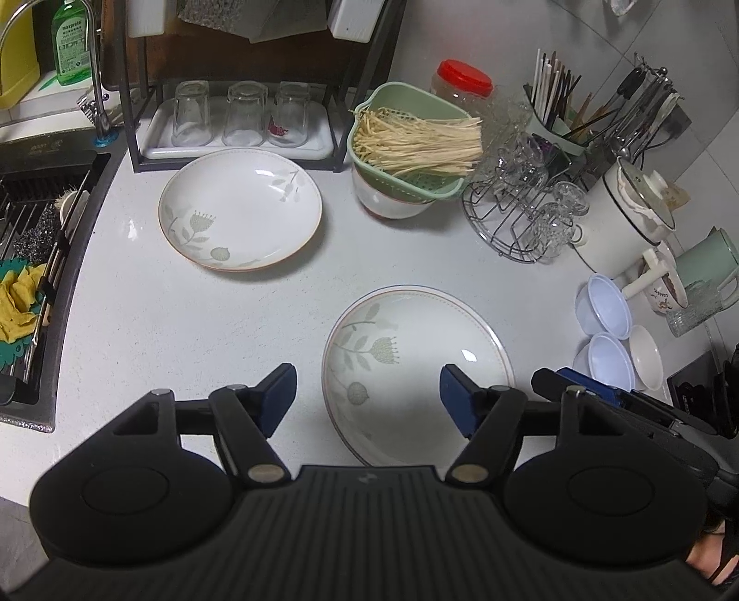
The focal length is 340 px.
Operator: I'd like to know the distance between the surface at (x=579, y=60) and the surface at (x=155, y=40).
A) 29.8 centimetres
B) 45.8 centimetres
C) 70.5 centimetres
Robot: C
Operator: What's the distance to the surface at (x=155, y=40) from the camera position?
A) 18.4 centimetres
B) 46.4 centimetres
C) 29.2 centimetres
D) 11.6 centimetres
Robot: C
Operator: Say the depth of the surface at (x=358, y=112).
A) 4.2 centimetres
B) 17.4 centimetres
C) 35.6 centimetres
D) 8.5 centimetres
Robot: C
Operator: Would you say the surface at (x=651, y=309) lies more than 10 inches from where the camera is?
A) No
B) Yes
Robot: B
